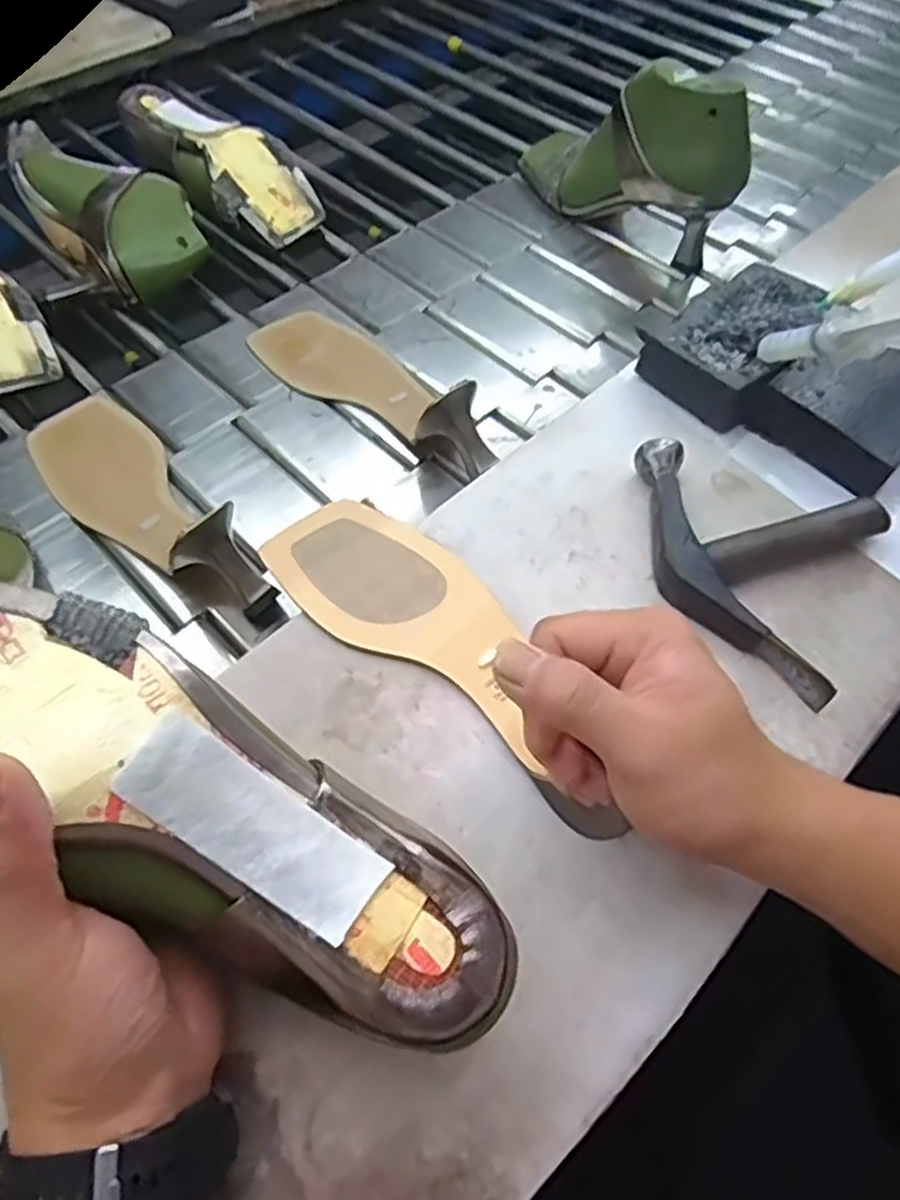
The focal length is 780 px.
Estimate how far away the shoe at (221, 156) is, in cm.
71.7
